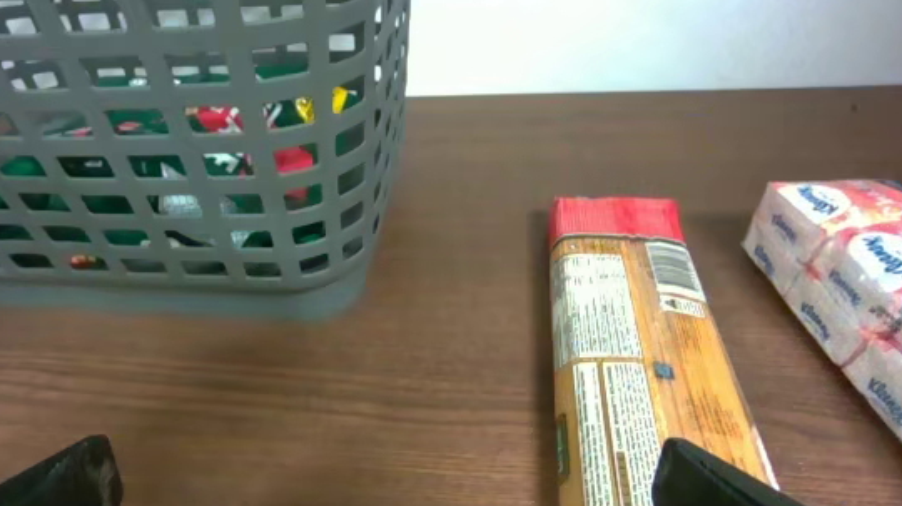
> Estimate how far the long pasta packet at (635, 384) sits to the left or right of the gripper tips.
Right 11.3cm
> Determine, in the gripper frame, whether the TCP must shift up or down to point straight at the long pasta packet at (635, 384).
Down
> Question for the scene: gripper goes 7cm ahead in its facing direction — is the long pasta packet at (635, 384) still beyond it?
Yes
